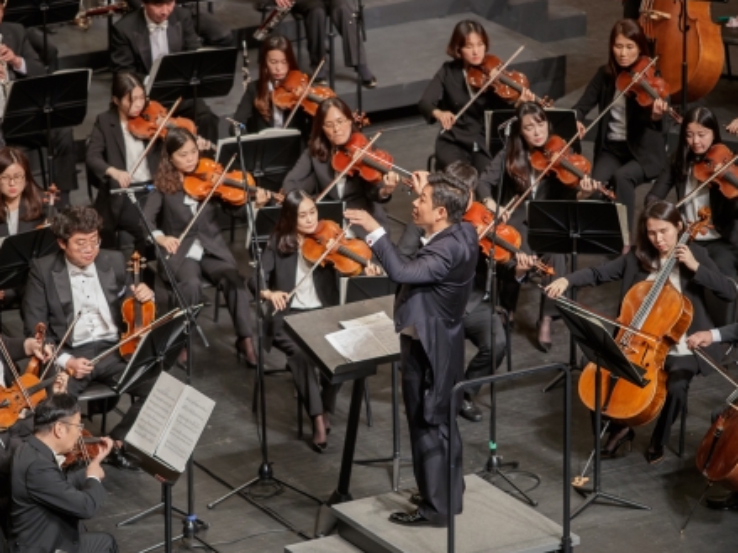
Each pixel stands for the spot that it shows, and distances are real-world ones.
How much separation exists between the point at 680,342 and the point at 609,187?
11.5 feet

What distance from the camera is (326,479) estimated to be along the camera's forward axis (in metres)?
15.4

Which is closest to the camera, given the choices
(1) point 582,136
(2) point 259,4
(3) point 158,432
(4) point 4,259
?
(3) point 158,432

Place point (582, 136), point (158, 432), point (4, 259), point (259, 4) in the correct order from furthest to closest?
1. point (259, 4)
2. point (582, 136)
3. point (4, 259)
4. point (158, 432)

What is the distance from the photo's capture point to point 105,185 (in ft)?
59.5

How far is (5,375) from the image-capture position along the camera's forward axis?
587 inches

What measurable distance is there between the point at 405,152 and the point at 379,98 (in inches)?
24.9

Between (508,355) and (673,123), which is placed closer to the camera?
(508,355)

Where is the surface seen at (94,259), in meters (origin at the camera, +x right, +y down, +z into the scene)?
(-1.28, -0.08, 15.79)

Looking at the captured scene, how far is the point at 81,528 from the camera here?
42.5ft

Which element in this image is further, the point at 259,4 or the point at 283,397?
the point at 259,4

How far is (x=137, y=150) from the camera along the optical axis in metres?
18.2

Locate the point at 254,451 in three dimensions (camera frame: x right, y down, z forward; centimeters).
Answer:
(-54, 82, 1589)

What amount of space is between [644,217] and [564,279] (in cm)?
48

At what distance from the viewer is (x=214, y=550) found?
562 inches

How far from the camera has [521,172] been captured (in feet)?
57.3

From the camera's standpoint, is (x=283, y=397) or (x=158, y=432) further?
(x=283, y=397)

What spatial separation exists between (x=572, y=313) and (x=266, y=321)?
3340 millimetres

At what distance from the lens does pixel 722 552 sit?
14.2 metres

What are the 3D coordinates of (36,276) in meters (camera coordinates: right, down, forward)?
(-1.55, 0.00, 15.71)

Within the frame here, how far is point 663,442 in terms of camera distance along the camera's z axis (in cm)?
1556

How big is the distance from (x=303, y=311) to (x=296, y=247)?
443 millimetres

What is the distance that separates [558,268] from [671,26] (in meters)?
2.46
